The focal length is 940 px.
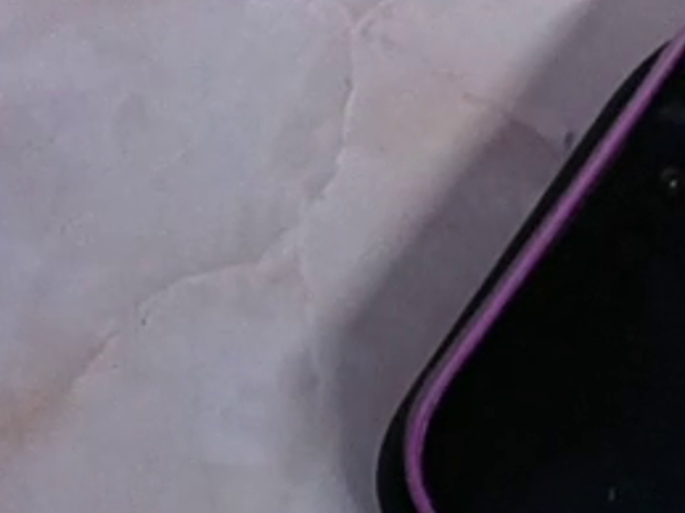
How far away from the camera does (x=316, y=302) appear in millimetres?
107

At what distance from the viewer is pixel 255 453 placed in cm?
10.3

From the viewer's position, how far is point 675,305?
89 millimetres

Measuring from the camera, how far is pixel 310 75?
0.369 feet

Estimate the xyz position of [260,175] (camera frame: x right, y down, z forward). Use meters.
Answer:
(-0.010, -0.009, 0.110)

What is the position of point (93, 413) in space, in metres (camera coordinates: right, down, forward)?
(-0.029, 0.018, 0.104)

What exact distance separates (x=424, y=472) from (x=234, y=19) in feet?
0.199

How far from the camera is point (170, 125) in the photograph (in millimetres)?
111

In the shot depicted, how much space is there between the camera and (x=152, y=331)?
10.6cm

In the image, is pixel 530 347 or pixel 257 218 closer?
pixel 530 347

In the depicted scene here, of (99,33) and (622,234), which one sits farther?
(99,33)

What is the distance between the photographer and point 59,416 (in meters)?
0.103

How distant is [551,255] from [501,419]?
1.7cm

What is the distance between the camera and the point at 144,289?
0.350 ft

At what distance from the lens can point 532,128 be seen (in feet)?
0.367

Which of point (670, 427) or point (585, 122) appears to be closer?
point (670, 427)

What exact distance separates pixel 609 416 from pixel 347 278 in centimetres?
3.5

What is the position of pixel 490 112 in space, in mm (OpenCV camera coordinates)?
(18, -18, 112)
